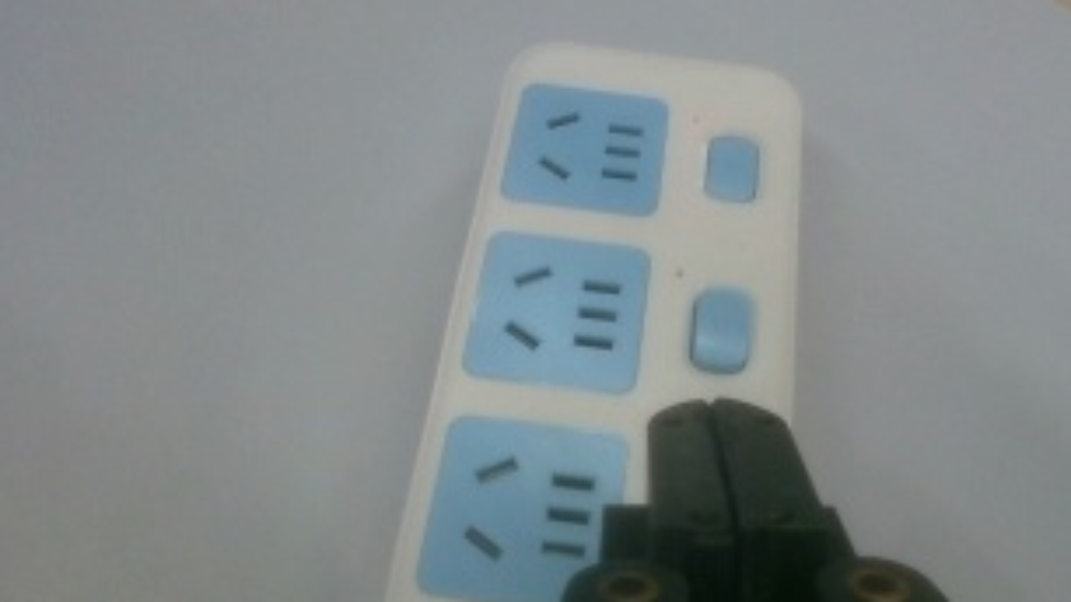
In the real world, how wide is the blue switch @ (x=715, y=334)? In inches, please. About 0.5 inches, judging by the image.
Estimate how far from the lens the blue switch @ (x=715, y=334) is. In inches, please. Looks like 6.1 inches.
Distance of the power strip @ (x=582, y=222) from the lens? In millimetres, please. Roughly 165 millimetres from the viewpoint.
